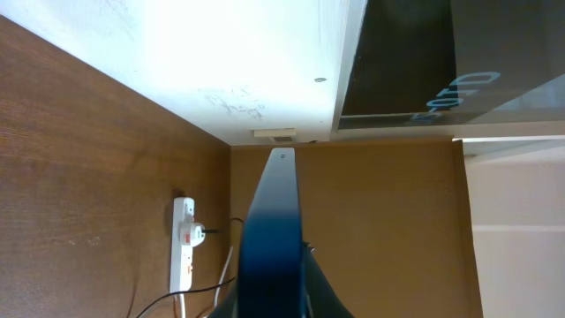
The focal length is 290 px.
(1) how far between the surface at (459, 223) and the surface at (505, 281)
Solution: 0.573 meters
(2) how far between the surface at (433, 70) and the surface at (250, 35)
Solution: 0.418 meters
(3) how far between the surface at (483, 109) and the surface at (212, 92)
Solution: 0.749 meters
(4) So how much further back is the surface at (459, 223) than the surface at (433, 70), then?
Solution: 0.317 meters
